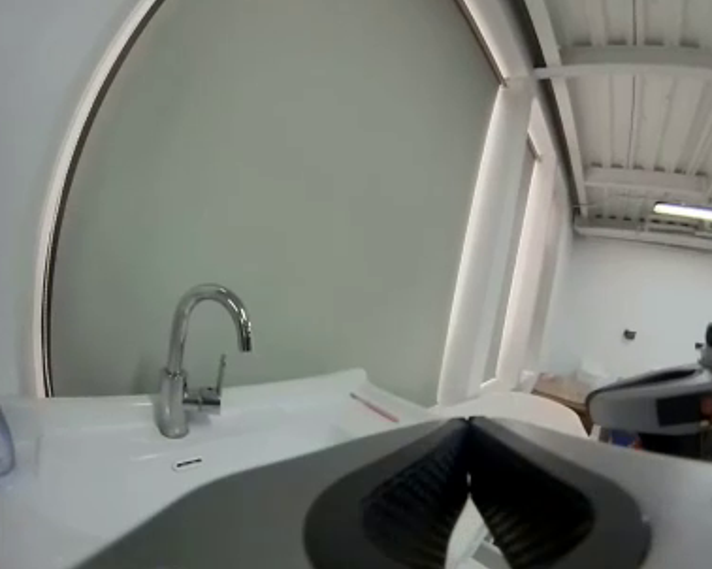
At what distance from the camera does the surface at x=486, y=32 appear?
115.3 centimetres
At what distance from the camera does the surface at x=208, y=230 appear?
63.5 centimetres
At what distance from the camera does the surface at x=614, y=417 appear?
12.0 centimetres
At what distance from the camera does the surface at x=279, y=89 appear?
66.2 centimetres
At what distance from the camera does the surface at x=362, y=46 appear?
77.6 centimetres
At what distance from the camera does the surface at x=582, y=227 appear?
311.6 centimetres
